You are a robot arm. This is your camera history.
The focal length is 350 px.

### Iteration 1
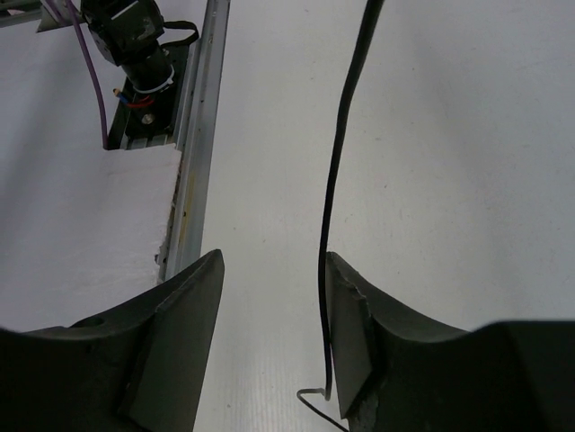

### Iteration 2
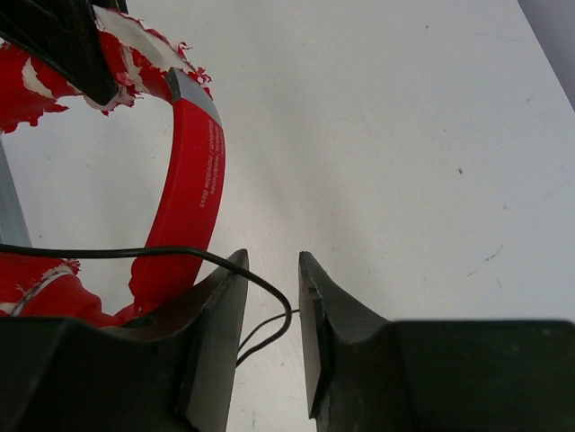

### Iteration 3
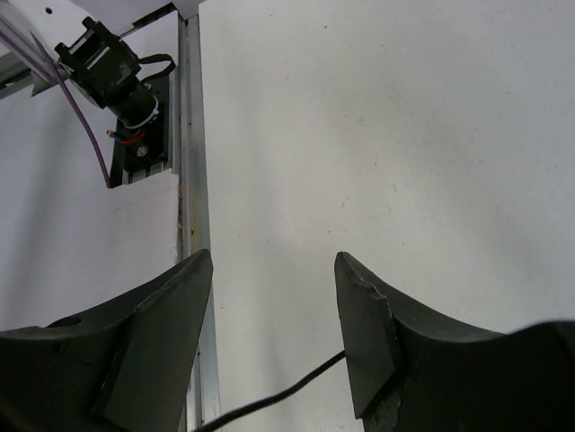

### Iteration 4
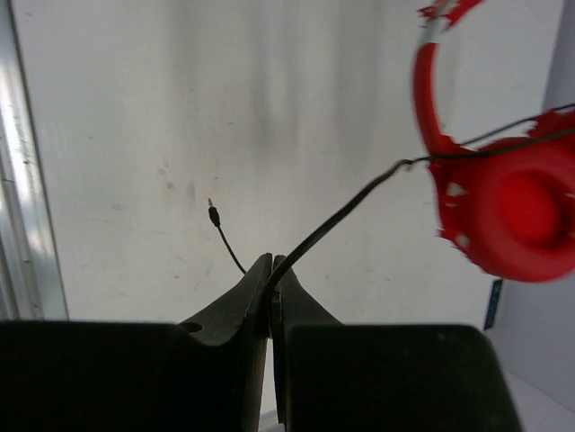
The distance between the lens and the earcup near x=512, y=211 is 8 in.
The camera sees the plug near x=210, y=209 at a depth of 15 in.
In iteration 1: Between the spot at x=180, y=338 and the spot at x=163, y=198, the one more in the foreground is the spot at x=180, y=338.
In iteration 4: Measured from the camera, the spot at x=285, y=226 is 17 in away.
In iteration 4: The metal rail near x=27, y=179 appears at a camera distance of 12 in.
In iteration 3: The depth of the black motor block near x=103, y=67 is 17 in.
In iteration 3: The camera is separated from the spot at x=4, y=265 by 20 in.
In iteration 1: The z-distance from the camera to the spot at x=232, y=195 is 16 in.
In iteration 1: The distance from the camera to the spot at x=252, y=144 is 17 in.
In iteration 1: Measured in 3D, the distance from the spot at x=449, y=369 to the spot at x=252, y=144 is 16 in.
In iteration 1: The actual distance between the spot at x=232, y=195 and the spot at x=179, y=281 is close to 12 in.
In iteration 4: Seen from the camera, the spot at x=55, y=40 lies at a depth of 11 in.
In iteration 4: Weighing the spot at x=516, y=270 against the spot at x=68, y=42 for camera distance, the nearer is the spot at x=516, y=270.
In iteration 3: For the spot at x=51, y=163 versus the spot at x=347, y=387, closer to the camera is the spot at x=347, y=387.
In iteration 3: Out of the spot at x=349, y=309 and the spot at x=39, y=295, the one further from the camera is the spot at x=39, y=295.
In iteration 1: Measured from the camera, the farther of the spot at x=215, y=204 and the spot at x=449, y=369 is the spot at x=215, y=204.
